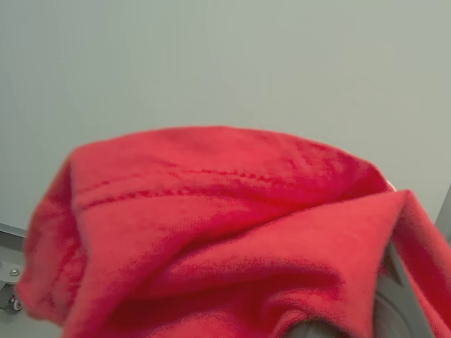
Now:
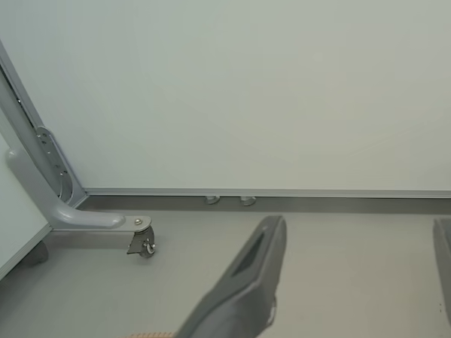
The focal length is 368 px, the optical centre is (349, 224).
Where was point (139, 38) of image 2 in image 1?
[85, 95]
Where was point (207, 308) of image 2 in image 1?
on the gripper
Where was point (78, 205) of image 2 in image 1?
out of view
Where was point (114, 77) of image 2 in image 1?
[45, 120]
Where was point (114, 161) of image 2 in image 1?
[16, 198]
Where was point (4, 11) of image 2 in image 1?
out of view
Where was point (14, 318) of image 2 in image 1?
out of view
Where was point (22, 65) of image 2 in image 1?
out of view
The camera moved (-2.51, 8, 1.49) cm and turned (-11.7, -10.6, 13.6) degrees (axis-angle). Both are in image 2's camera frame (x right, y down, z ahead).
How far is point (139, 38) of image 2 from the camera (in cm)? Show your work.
Match in image 1: (85, 95)
Lens distortion: too large to triangulate
Estimated depth ≈ 66.8 cm
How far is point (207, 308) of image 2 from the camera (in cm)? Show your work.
Match in image 1: it moves with the camera, so can't triangulate
Estimated depth ≈ 7.9 cm
